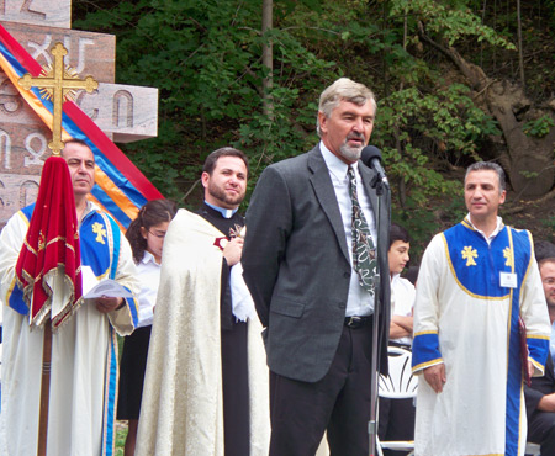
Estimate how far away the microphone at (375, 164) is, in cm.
370.9
